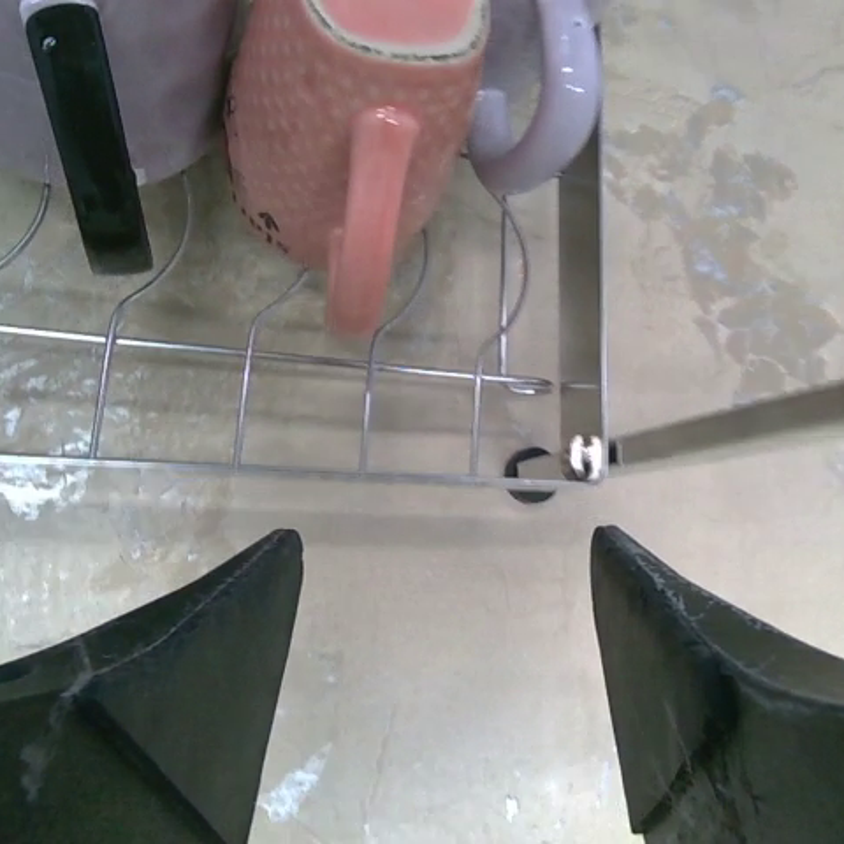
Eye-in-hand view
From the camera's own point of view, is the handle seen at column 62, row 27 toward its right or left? Left.
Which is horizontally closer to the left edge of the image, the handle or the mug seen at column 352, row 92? The handle.
